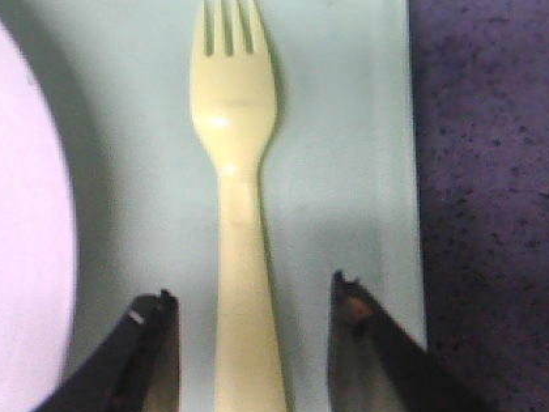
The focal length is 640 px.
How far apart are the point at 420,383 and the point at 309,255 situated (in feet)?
0.376

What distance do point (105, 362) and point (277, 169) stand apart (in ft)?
0.392

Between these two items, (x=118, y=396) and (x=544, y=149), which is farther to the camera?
(x=544, y=149)

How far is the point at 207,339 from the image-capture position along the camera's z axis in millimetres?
195

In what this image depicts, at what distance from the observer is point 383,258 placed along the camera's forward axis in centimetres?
19.8

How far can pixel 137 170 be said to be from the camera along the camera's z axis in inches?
7.89

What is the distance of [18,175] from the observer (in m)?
0.193

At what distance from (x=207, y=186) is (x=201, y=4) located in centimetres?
6.0

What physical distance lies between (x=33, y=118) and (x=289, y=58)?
8.1 centimetres

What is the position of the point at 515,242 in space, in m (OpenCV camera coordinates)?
(0.073, 0.011, 0.201)

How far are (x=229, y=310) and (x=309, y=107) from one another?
0.221 feet

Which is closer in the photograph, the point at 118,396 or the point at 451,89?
the point at 118,396

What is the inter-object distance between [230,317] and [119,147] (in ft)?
0.208

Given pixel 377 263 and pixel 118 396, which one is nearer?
pixel 118 396

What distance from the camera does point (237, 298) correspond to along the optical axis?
193mm

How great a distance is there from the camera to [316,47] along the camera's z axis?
0.205m

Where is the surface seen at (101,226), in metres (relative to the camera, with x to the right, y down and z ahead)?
(-0.054, 0.007, 0.199)

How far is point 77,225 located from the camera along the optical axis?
199 millimetres

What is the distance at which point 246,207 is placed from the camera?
195 mm

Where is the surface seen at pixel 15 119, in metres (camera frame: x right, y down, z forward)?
(-0.079, -0.026, 0.191)

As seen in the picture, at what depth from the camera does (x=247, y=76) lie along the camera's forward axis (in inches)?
7.85
